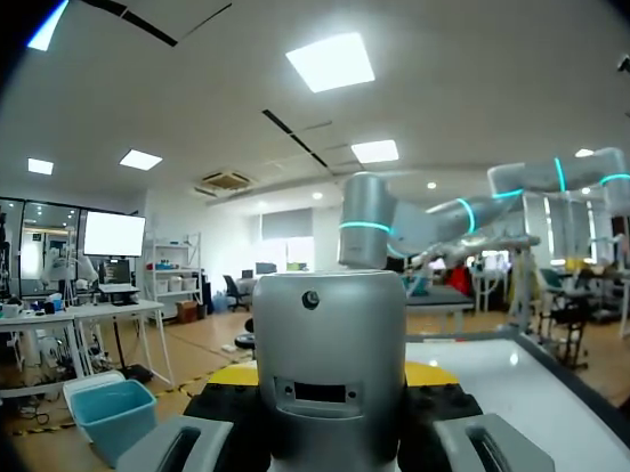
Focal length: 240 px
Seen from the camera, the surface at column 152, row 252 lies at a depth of 389 centimetres.
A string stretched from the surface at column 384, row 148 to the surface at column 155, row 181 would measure 398 centimetres.
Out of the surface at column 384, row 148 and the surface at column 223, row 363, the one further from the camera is the surface at column 384, row 148.
